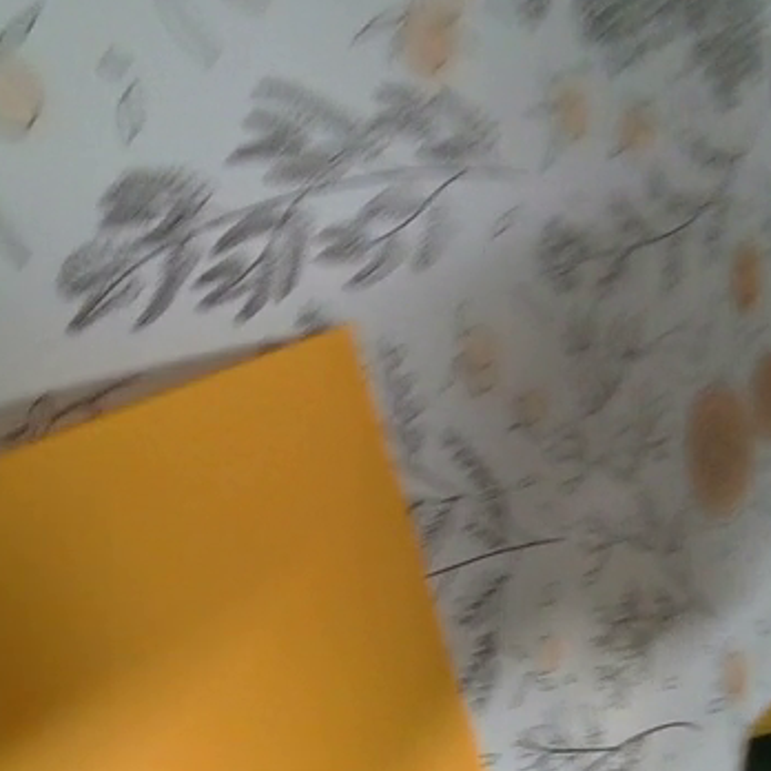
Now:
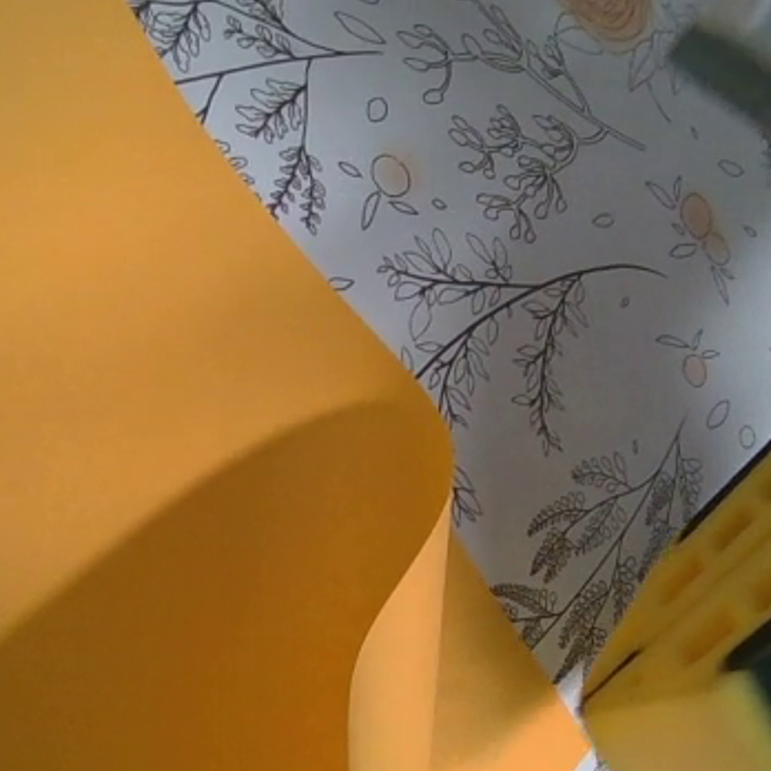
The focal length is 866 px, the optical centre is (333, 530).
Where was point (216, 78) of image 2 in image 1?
[448, 572]
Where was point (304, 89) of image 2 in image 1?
[505, 578]
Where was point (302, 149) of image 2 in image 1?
[491, 635]
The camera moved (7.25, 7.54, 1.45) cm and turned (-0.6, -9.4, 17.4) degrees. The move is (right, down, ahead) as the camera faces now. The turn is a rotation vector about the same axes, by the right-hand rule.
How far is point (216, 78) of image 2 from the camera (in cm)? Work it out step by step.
Match in image 1: (448, 572)
Lens distortion: small
Corrected for the turn = (448, 572) rotated by (0.6, 9.4, -17.4) degrees = (601, 505)
Disparity in y = 505 - 78 = 427 px
Pixels from centre = 505 - 530 = -25 px
Depth = (focal length * move down - pixels from centre * move ahead) / disparity = (866 * 7.54 - (-25) * 1.45) / 427 = (6529.64 - (-36.25)) / 427 = 6565.89 / 427 = 15.4 cm
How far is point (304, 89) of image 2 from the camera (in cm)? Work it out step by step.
Match in image 1: (505, 578)
Lens distortion: small
Corrected for the turn = (505, 578) rotated by (0.6, 9.4, -17.4) degrees = (662, 493)
Disparity in y = 493 - 89 = 404 px
Pixels from centre = 493 - 530 = -37 px
Depth = (focal length * move down - pixels from centre * move ahead) / disparity = (866 * 7.54 - (-37) * 1.45) / 404 = (6529.64 - (-53.65)) / 404 = 6583.29 / 404 = 16.3 cm
